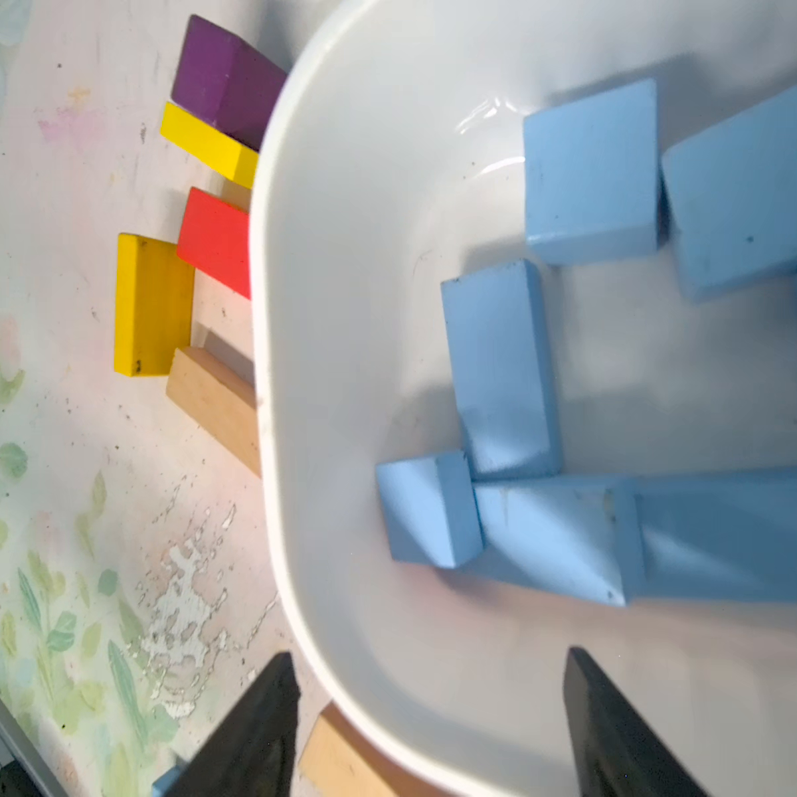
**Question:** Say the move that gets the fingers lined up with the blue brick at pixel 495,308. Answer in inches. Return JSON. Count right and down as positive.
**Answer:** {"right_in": 0.8, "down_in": -2.1}

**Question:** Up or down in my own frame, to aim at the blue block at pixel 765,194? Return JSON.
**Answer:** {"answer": "up"}

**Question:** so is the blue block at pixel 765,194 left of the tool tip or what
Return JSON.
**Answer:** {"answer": false}

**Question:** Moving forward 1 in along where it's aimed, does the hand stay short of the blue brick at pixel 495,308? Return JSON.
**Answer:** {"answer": true}

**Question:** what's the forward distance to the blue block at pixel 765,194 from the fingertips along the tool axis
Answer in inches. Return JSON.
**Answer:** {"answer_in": 1.5}

